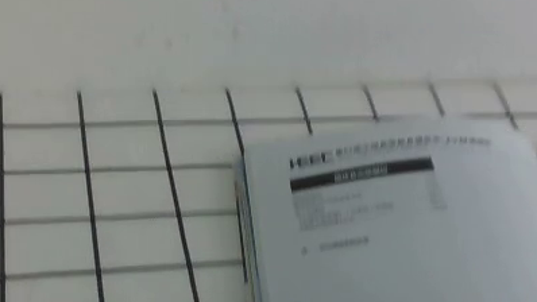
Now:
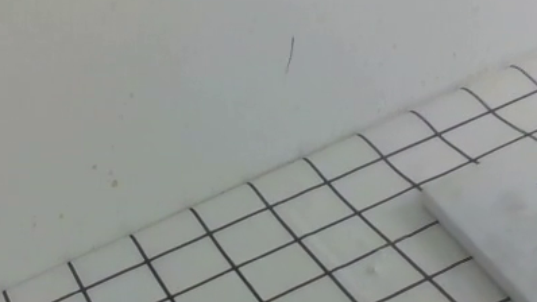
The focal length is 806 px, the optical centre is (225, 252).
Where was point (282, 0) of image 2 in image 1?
out of view
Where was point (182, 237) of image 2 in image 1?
[265, 110]
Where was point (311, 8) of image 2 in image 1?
out of view
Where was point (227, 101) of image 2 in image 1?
out of view
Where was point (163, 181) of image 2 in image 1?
[271, 43]
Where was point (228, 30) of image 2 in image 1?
out of view
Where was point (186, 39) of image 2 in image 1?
out of view
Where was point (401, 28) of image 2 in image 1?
out of view
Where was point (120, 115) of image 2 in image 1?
out of view
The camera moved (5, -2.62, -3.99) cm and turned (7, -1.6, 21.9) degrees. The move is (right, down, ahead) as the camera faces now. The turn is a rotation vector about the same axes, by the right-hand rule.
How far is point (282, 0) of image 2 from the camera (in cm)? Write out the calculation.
Match in image 1: out of view, so can't triangulate
Depth by eye ≈ 54.3 cm
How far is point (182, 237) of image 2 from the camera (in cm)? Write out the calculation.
Match in image 1: (265, 110)
Lens distortion: small
With the camera's turn undone = (265, 110) rotated by (-7, 1.6, -21.9) degrees = (250, 199)
Shift in x = 250 - 182 = 68 px
Pixels from centre = 250 - 225 = 25 px
Depth = (focal length * move right - pixels from centre * move ahead) / shift = (806 * 5 - 25 * (-3.99)) / 68 = (4030 - (-99.75)) / 68 = 4129.75 / 68 = 60.7 cm
